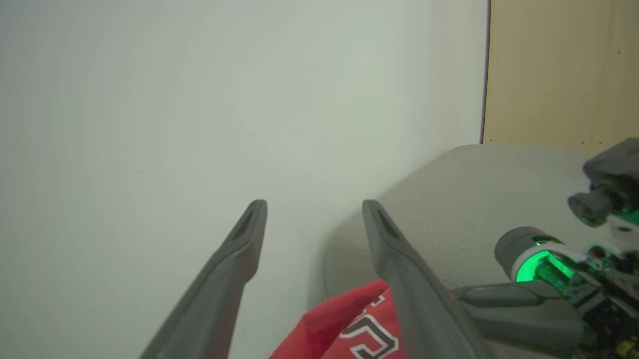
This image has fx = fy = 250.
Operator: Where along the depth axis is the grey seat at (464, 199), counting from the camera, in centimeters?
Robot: 70.9 centimeters.
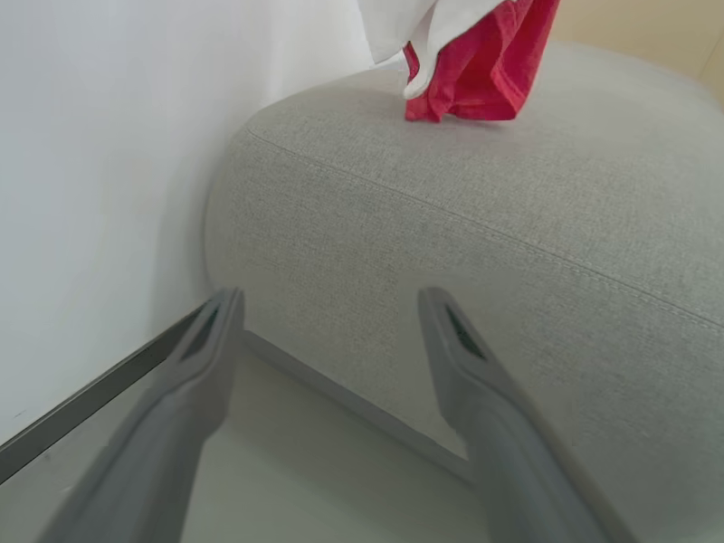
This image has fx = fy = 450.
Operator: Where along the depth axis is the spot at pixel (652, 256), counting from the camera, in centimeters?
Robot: 32.7 centimeters.
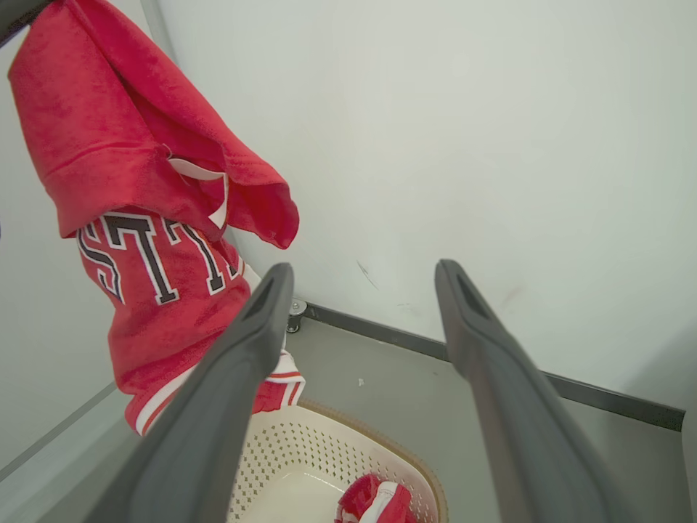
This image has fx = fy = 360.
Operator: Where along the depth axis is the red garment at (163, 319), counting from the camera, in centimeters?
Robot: 22.7 centimeters.
